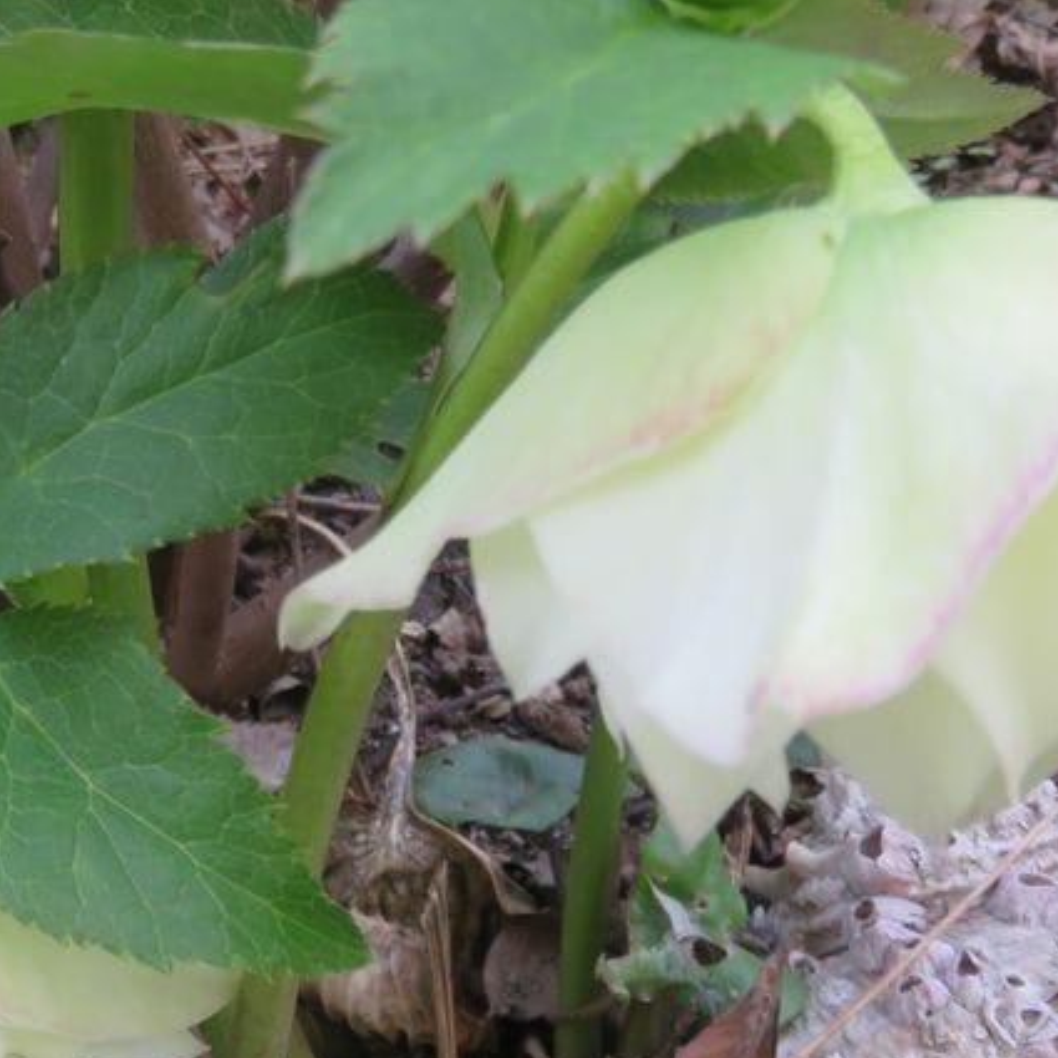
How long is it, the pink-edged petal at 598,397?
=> 3.6 centimeters.
